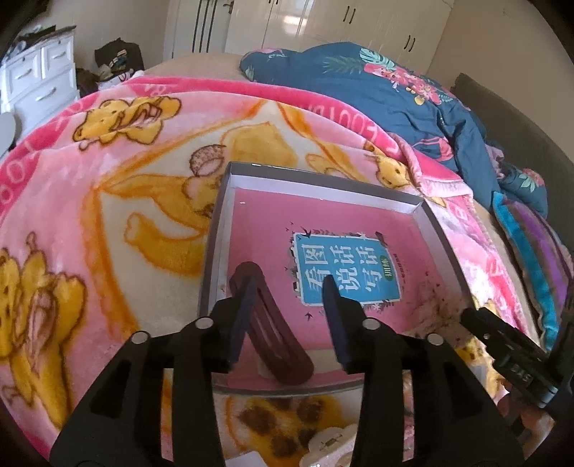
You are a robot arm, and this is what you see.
distant one of pixel x=351, y=345, pixel x=424, y=117: pixel x=424, y=117
more distant of pixel x=390, y=207 / pixel x=371, y=331: pixel x=390, y=207
estimated depth of pixel x=440, y=323: 182 millimeters
sensor-to-pixel x=465, y=204 distance: 434 millimeters
pixel x=255, y=139 z-depth: 347 millimeters
direct distance pixel x=255, y=139–pixel x=465, y=204: 532 millimeters
dist pixel x=440, y=323 to pixel x=371, y=331: 187 millimeters
pixel x=390, y=207 distance from pixel x=351, y=345: 291 millimeters
